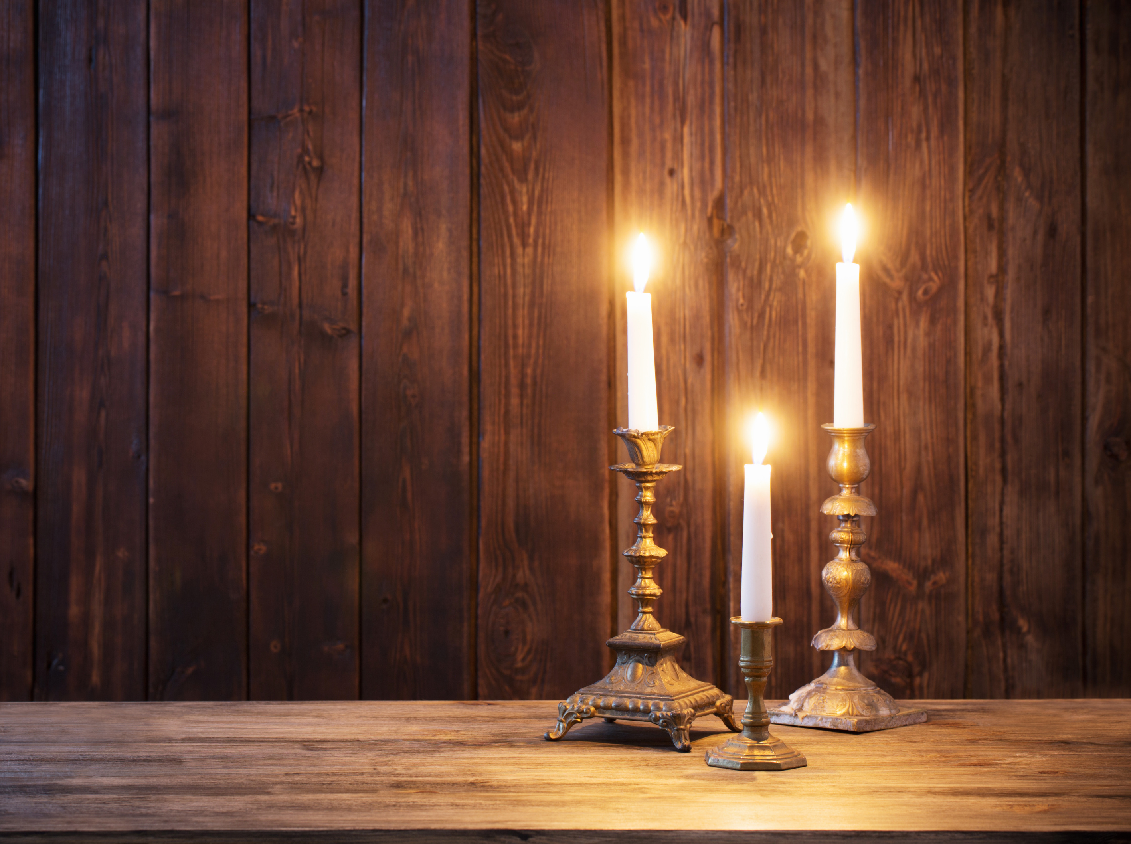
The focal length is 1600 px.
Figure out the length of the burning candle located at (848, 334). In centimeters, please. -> 18 centimeters.
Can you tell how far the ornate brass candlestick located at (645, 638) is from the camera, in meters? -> 1.24 meters.
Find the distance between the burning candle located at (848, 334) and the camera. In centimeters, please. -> 128 centimeters.
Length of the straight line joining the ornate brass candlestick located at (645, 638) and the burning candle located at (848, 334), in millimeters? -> 292 millimeters.
